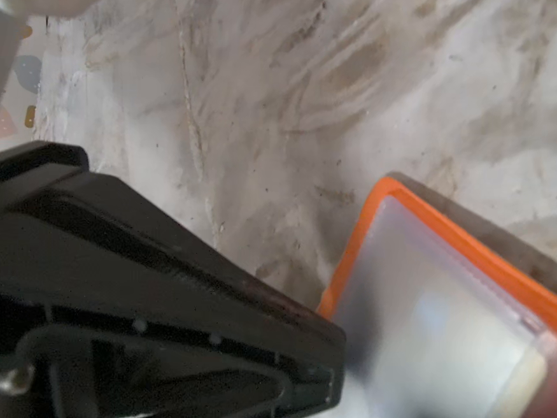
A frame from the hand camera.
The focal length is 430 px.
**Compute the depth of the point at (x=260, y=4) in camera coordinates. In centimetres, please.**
Somewhere near 17.7 centimetres.

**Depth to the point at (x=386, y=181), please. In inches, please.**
Maybe 4.5 inches.

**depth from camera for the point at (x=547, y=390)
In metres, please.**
Close to 0.071 metres.

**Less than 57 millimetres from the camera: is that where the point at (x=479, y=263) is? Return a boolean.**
False

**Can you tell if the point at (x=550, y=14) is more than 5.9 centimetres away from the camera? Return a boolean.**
True

